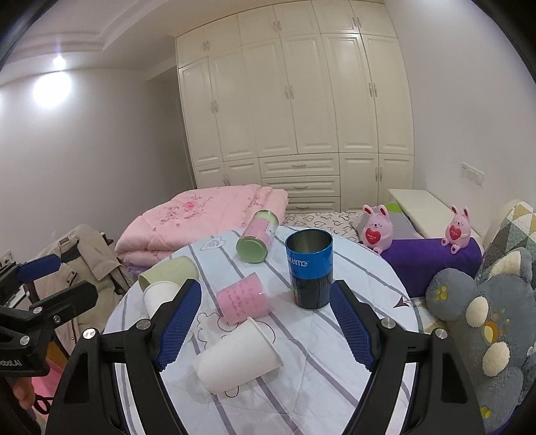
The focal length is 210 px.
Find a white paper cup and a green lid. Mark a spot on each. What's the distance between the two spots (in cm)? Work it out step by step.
White paper cup: pixel (244, 354), depth ≈ 18.5 cm
Green lid: pixel (252, 250), depth ≈ 41.9 cm
Difference in the image plane ≈ 8.7 cm
Depth difference = 41.9 - 18.5 = 23.4 cm
Straight-line distance = √(difference in the image plane² + depth difference²) = √(8.7² + 23.4²) = 25.0 cm
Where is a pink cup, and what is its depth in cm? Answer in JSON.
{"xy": [244, 299], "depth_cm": 27.6}
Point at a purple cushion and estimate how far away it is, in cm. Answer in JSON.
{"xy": [415, 260], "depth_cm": 55.3}
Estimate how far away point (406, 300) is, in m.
0.265
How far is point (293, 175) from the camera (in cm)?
200.0
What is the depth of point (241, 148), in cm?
200.9
